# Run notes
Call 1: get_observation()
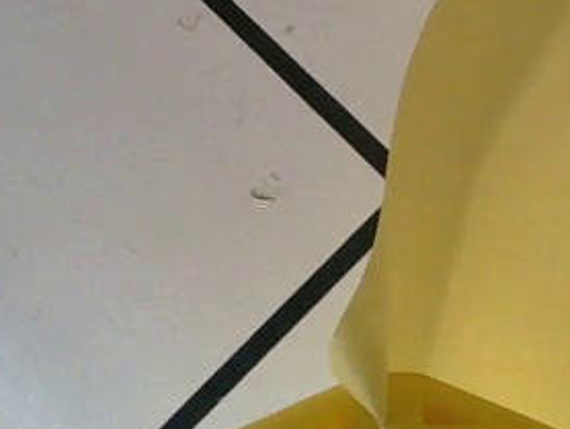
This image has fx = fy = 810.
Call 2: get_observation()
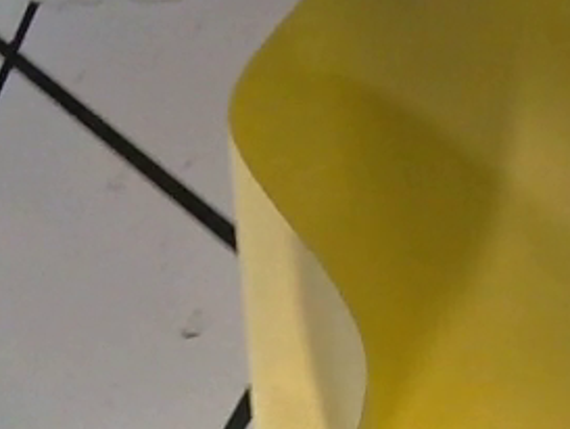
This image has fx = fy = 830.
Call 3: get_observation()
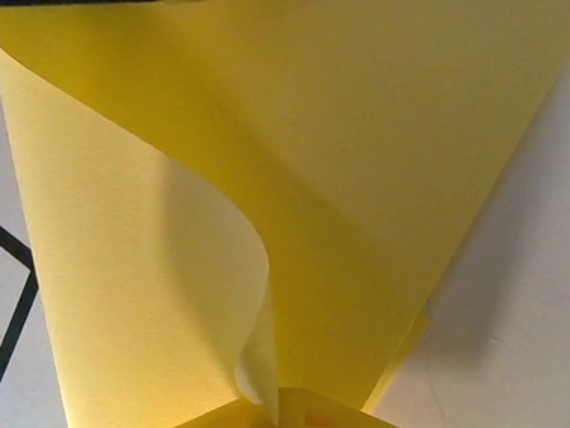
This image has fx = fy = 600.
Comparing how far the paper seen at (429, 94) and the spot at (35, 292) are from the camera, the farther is the spot at (35, 292).
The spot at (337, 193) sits 9.5 cm from the camera.
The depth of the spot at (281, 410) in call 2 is 13.1 cm.
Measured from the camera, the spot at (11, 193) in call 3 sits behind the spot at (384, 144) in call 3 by 3.5 cm.
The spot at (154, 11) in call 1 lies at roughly 15.1 cm from the camera.
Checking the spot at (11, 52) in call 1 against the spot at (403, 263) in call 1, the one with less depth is the spot at (403, 263) in call 1.
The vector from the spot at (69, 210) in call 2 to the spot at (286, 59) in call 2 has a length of 5.8 cm.
